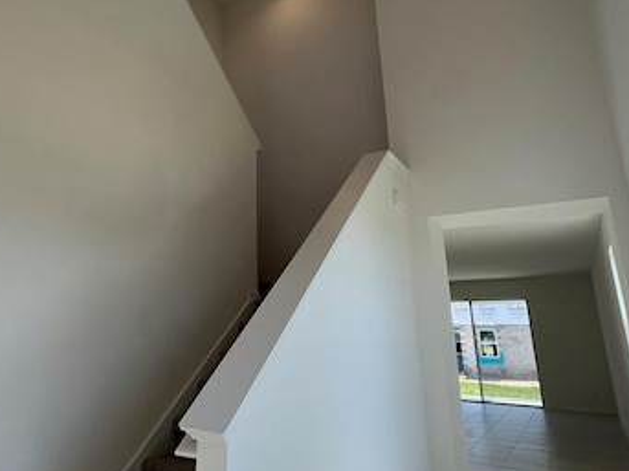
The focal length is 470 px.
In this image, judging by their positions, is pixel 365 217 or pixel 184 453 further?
pixel 365 217

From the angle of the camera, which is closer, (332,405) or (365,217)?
(332,405)

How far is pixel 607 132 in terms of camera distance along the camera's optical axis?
3.07 metres

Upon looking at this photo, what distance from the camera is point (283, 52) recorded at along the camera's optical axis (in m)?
4.69

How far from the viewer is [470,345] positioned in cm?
1087

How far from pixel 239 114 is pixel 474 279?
702 centimetres

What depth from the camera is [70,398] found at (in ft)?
6.51

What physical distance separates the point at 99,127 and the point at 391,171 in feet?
5.75

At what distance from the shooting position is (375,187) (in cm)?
272

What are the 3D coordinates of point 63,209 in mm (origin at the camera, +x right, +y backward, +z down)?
(-1164, -1995, -118)

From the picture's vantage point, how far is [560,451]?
6.11 metres

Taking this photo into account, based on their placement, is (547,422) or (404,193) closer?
(404,193)

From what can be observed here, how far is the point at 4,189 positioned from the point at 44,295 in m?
0.49

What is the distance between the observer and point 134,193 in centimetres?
241

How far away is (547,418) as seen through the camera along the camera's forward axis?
848 cm

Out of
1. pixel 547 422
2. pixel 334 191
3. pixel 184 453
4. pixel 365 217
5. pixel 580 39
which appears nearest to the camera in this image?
pixel 184 453

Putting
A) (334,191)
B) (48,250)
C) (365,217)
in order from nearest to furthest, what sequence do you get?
(48,250)
(365,217)
(334,191)

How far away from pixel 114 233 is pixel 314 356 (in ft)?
3.85

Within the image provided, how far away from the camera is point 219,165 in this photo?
3.19 m

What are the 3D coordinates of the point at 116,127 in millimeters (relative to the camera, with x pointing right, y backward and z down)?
(-1054, -2319, -577)

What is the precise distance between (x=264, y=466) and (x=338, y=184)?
10.1ft

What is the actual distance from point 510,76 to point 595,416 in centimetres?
723

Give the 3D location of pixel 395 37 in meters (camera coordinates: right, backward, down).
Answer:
(0.56, -3.66, -1.49)
